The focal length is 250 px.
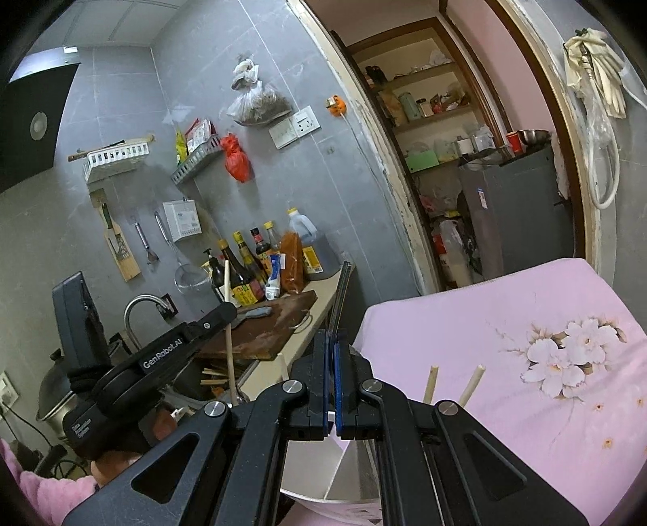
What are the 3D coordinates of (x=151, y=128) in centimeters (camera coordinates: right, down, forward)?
(-75.8, -62.8, 74.7)

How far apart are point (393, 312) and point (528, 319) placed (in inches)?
9.98

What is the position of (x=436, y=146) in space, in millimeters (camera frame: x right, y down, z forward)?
(880, -998, 1633)

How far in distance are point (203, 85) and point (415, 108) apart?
153.0cm

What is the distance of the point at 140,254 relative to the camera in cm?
68.4

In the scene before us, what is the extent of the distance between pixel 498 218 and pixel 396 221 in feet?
1.920

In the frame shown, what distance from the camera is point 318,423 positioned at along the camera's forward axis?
6.6 cm

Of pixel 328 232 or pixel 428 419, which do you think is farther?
pixel 328 232

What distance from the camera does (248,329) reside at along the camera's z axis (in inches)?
24.42

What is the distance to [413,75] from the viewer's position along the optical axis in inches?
54.89

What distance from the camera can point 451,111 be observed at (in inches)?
57.33

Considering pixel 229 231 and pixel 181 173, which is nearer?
pixel 181 173

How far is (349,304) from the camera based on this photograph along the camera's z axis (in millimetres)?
934

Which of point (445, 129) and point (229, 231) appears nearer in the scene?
point (229, 231)

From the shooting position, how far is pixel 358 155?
69.6 centimetres

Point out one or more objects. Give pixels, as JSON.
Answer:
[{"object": "thin dark utensil", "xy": [342, 291]}, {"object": "sink", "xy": [218, 376]}, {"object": "white holder", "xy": [324, 469]}]

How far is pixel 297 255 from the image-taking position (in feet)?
2.578

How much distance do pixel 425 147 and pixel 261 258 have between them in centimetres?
160.0
